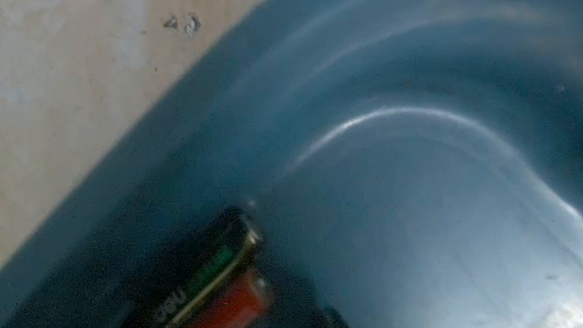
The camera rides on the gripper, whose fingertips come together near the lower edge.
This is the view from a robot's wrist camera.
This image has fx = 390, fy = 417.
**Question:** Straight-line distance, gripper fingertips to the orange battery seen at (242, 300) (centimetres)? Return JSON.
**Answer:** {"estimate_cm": 0.6}

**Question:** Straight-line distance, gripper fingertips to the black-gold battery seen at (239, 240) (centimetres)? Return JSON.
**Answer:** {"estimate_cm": 1.9}

